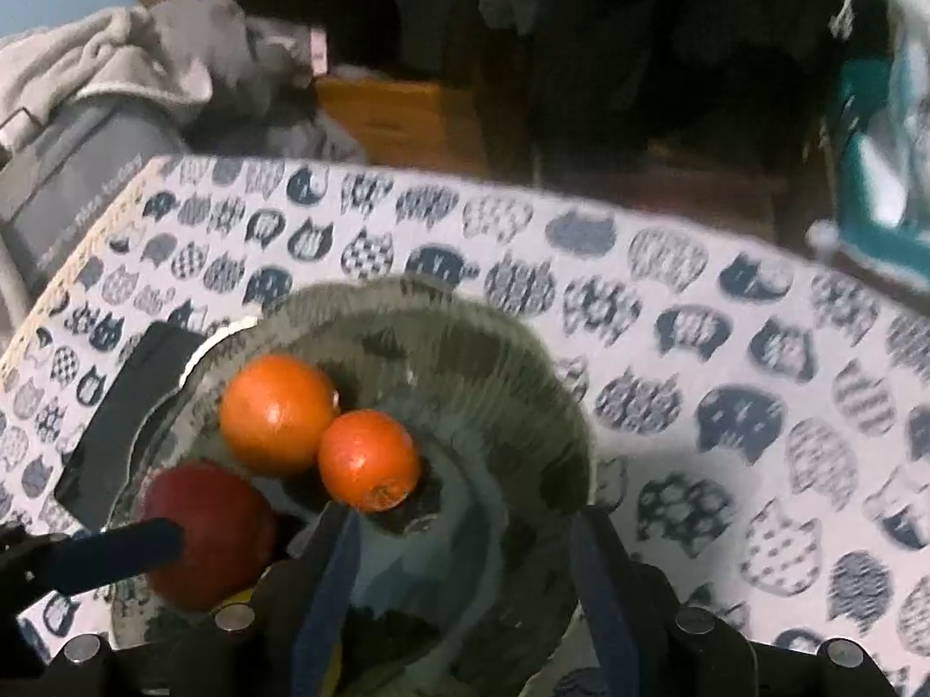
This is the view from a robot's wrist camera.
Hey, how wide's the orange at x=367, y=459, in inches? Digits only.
1.8
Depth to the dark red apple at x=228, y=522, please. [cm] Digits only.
21.3
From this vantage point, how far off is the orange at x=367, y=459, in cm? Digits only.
22.5
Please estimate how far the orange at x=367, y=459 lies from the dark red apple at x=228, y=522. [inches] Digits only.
2.7
